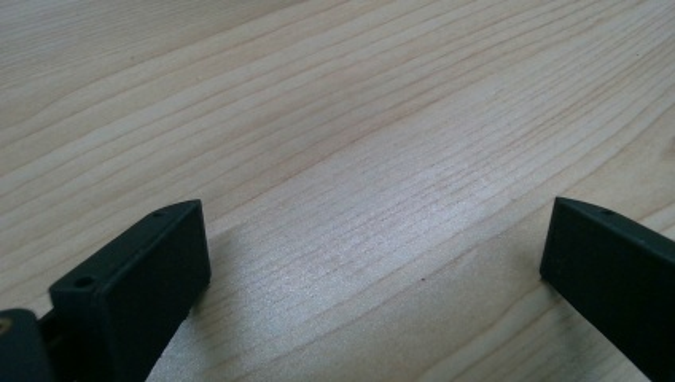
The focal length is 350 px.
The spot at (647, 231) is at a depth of 7.4 cm.
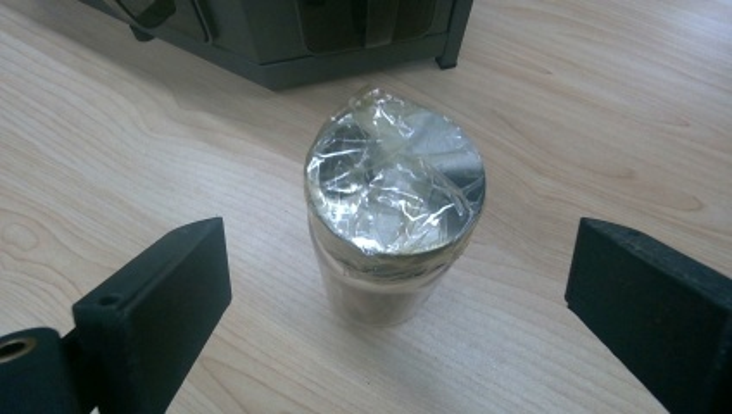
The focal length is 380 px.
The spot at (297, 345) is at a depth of 17.7 cm.
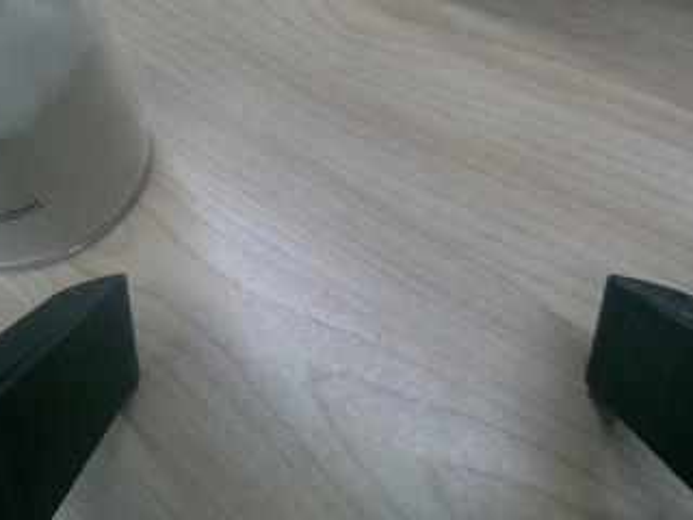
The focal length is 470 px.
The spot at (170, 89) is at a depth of 11.8 cm.
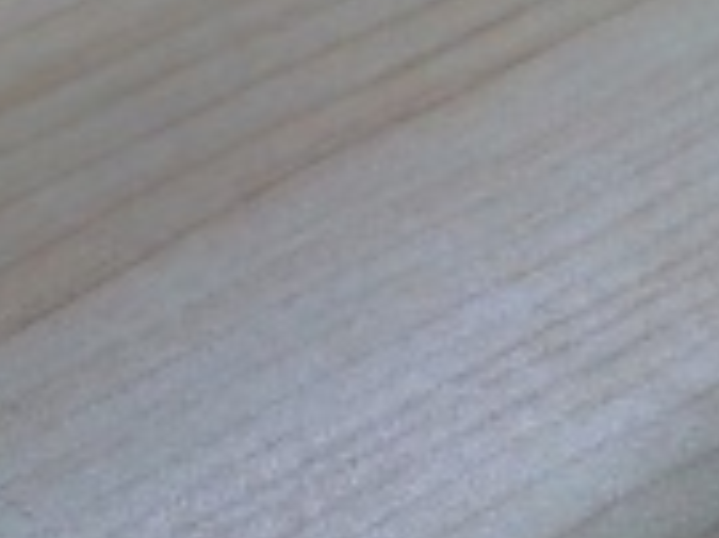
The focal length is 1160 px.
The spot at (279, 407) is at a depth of 13.9 cm.
